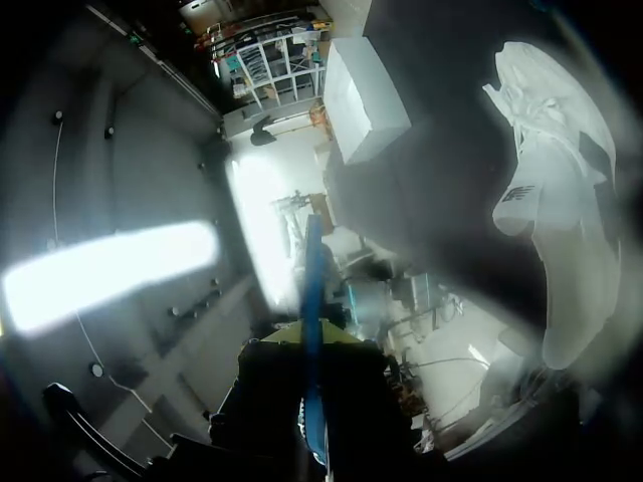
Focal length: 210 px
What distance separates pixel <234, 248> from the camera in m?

roughly 4.52 metres

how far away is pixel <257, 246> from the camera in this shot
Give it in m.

roughly 4.54 metres

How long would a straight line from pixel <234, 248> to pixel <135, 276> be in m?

roughly 2.87 metres

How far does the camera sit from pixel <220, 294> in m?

roughly 3.60 metres

